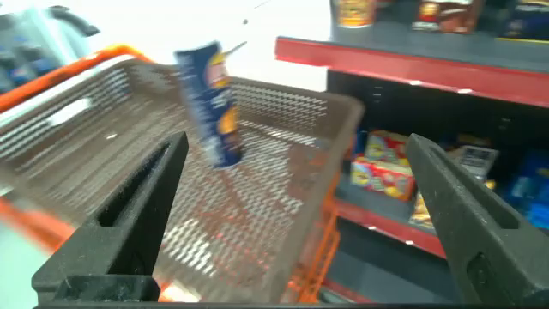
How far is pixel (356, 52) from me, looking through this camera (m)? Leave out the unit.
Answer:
0.484
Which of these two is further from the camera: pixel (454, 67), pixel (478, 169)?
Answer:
pixel (478, 169)
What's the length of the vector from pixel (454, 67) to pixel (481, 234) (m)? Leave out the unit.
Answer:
0.420
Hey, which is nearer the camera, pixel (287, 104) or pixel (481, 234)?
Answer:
pixel (481, 234)
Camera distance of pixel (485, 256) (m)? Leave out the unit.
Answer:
0.078
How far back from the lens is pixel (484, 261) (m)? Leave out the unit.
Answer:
0.079
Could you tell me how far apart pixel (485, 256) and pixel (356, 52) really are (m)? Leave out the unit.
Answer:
0.465
